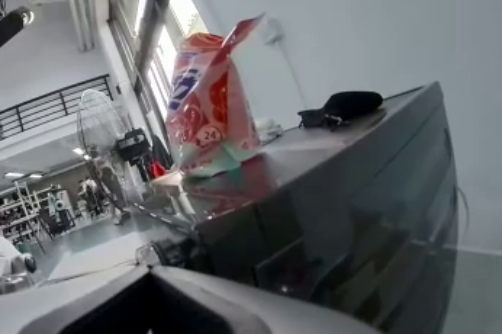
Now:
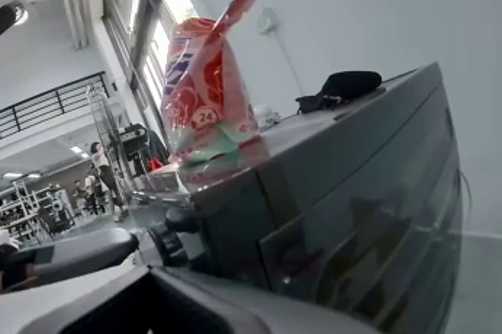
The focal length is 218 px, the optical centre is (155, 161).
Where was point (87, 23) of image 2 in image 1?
[93, 26]
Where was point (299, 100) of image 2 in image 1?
[301, 114]
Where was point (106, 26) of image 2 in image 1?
[112, 30]
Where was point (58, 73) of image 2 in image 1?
[63, 75]
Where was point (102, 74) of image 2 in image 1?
[106, 77]
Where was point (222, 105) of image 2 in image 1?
[226, 124]
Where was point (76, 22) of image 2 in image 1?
[81, 25]
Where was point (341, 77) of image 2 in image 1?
[343, 97]
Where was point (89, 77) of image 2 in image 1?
[93, 80]
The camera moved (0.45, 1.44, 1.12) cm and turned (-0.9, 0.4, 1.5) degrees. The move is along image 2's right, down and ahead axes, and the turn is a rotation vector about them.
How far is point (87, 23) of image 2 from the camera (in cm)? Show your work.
Match in image 1: (93, 26)
Lens distortion: too large to triangulate
Estimated depth: about 482.7 cm
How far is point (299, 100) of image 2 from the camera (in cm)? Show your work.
Match in image 1: (301, 114)
Lens distortion: too large to triangulate
Estimated depth: about 45.9 cm
